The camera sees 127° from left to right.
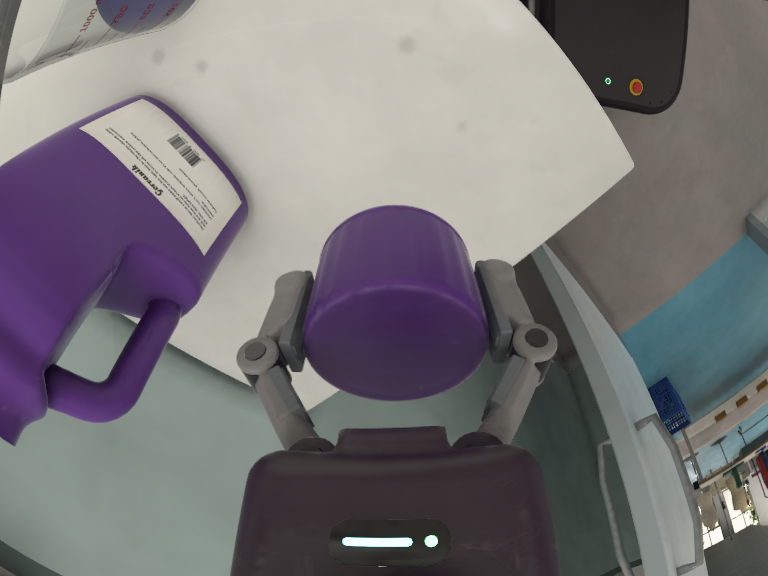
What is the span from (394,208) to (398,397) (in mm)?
65

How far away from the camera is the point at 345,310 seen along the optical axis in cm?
9.0

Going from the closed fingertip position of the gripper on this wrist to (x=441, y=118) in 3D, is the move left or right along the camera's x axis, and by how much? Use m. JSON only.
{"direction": "right", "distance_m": 0.040}

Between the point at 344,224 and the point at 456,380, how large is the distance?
2.53 inches

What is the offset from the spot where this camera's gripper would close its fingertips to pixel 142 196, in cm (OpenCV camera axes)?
(-15.0, -5.6, 4.9)

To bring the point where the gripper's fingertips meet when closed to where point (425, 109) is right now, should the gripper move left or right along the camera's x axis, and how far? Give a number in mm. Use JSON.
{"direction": "right", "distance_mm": 27}

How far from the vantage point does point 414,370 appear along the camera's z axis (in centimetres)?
10.7

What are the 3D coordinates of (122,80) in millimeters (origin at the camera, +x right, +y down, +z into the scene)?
(-225, -179, 200)

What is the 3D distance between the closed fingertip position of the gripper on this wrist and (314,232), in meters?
0.205

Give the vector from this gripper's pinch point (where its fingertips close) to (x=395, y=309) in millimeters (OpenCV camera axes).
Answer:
(-1, 5, -31)

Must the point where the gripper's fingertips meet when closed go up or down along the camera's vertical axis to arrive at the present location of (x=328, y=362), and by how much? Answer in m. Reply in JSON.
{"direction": "down", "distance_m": 0.022}

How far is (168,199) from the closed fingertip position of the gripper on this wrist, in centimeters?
16.7

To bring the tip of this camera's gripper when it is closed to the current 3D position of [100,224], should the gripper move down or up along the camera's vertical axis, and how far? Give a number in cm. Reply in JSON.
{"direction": "up", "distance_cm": 3.4}

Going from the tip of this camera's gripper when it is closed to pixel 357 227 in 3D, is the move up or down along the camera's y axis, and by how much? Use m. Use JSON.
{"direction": "up", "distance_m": 0.020}

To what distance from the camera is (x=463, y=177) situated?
269mm

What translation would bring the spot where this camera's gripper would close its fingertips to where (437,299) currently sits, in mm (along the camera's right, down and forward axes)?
(10, 2, -34)

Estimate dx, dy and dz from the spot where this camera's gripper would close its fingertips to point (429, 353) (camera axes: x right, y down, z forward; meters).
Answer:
(0.010, 0.019, -0.019)

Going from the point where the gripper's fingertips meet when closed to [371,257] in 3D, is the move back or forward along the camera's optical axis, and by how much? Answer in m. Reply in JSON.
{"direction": "back", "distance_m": 0.028}

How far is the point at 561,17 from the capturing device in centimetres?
56.0

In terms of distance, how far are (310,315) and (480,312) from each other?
0.152 feet
